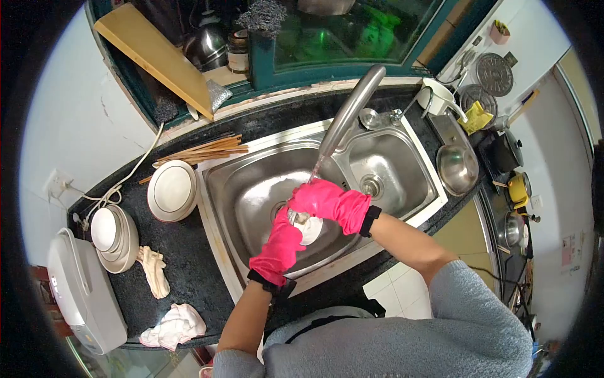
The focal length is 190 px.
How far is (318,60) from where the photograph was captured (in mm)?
488

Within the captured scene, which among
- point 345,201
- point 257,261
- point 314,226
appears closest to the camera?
point 257,261

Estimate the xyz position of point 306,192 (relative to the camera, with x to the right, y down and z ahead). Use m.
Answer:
(-0.019, 0.010, 0.403)

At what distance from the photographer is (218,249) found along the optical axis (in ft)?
1.351

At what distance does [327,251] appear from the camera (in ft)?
2.075

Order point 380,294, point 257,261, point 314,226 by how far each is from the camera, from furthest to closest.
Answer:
point 380,294
point 314,226
point 257,261

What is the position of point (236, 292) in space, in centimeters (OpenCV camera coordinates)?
(-19.2, 25.4, 38.9)

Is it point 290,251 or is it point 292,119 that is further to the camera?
point 292,119

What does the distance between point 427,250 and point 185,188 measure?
513 millimetres

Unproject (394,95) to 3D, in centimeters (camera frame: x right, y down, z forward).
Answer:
(32.0, -37.4, 67.2)

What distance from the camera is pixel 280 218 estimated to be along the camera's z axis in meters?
0.441

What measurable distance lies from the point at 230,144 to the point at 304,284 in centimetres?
42.1

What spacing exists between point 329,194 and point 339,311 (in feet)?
1.031

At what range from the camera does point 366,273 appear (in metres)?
0.476

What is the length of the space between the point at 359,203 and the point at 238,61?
1.652 feet

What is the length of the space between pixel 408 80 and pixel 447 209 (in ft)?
1.786

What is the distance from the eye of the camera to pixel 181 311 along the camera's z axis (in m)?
0.333

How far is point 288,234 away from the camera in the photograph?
15.42 inches

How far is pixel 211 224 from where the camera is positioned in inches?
16.76

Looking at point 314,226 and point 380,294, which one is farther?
point 380,294

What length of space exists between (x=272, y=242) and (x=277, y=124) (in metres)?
0.351

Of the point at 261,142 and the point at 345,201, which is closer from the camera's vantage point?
the point at 345,201

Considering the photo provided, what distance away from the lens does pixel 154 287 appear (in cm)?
31.3
